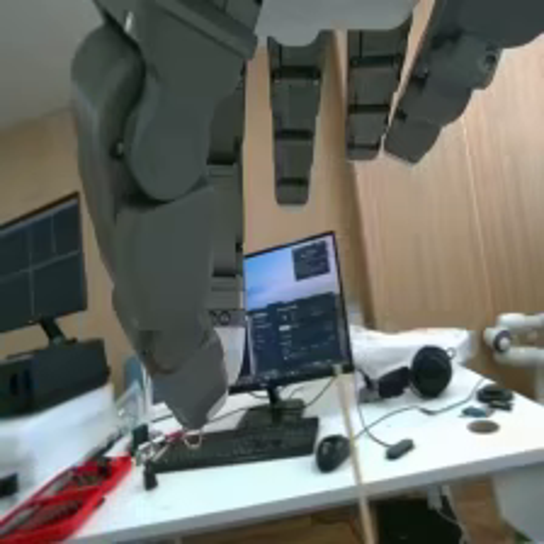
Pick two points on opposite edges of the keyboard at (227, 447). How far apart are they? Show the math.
Physical size ≈ 41.9 cm
Edges: (160, 457), (316, 435)
Apparent size = √((316 - 160)² + (457 - 435)²) = 158 px
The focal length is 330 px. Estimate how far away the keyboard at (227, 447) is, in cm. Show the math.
Depth = focal length · physical size / apparent size = 330 · 41.9 / 158 = 87.5 cm
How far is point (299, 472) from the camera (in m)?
0.697
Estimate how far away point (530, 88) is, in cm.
253.3
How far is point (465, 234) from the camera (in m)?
2.463
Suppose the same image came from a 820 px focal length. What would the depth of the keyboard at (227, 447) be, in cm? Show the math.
Depth = focal length · physical size / apparent size = 820 · 41.9 / 158 = 217.5 cm
